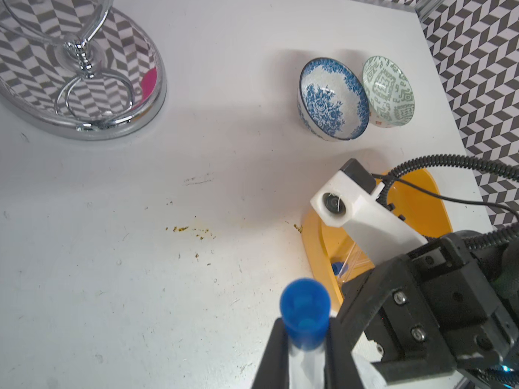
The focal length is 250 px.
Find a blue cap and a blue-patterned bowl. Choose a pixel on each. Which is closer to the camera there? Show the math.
Blue cap: at (304, 299), depth ≈ 8.2 cm
Blue-patterned bowl: at (334, 113), depth ≈ 42.0 cm
Comparison: 8.2 < 42.0
Closer: blue cap
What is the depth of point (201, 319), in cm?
27.3
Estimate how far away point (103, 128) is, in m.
0.265
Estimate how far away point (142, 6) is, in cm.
32.5
